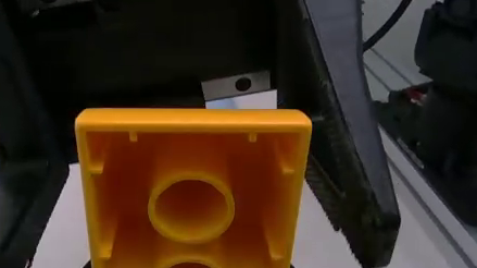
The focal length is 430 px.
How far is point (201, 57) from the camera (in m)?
0.136
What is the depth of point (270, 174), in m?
0.064
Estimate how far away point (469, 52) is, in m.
0.359
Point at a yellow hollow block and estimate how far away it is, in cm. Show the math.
Position in the image: (192, 189)
Endpoints: (90, 244), (292, 244)
Size in the image = 292 - 90 = 202 px
Real size: about 3.0 cm
Depth = focal length * real size / size in the image = 430 * 3.0 / 202 = 6.4 cm
